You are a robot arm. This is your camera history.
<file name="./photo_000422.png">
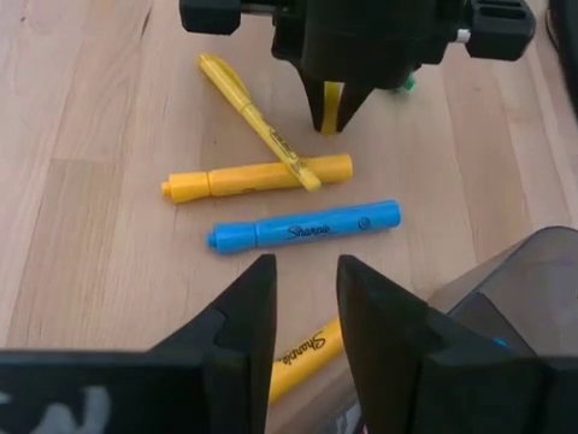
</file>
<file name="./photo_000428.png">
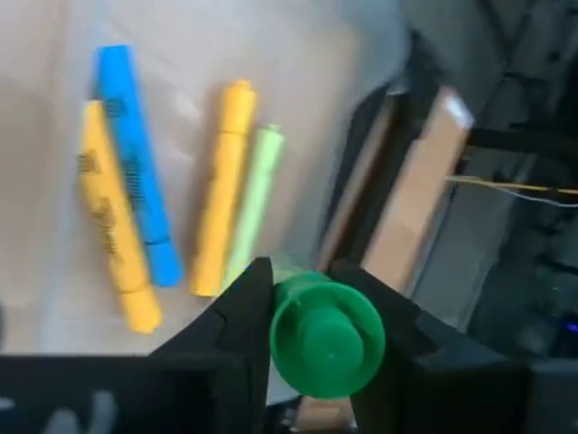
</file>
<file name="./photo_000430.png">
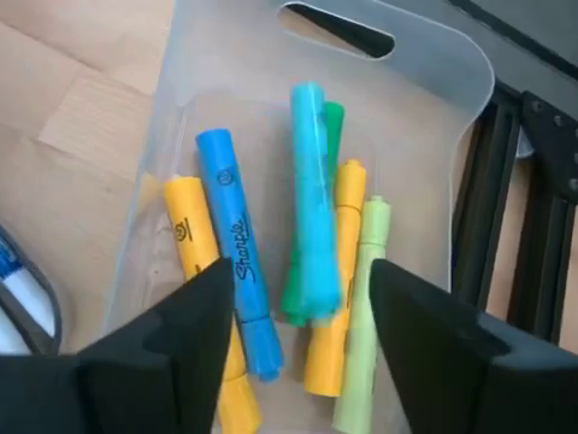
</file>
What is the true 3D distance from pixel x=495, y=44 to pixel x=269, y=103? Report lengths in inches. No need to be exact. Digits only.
65

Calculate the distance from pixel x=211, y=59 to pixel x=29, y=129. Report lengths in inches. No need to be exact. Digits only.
4

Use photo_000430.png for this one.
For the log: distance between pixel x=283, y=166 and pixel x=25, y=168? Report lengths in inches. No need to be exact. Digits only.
5

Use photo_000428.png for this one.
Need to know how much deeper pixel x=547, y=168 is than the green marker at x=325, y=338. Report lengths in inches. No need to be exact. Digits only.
66

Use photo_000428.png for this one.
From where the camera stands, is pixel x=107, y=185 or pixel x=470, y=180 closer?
pixel x=107, y=185

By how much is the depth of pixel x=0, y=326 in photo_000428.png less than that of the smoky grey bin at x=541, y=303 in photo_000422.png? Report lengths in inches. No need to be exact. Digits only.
2

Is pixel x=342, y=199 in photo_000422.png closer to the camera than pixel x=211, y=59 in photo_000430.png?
no

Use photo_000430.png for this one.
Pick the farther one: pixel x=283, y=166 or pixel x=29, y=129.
pixel x=283, y=166

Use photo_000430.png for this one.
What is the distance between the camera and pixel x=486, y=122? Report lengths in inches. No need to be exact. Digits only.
10

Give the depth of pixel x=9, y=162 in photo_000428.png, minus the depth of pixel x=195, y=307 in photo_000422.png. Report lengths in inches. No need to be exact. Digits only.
-2

